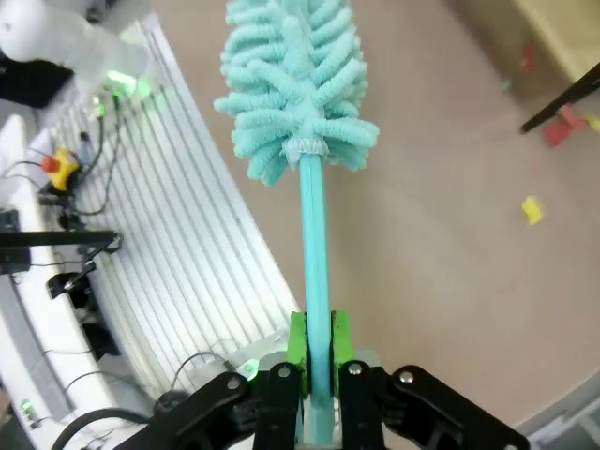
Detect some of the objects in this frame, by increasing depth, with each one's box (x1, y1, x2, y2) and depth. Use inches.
1. red block: [560, 105, 589, 129]; 14.0 in
2. red block: [543, 121, 573, 148]; 14.4 in
3. red block: [519, 44, 534, 75]; 14.6 in
4. yellow block: [521, 196, 545, 226]; 15.0 in

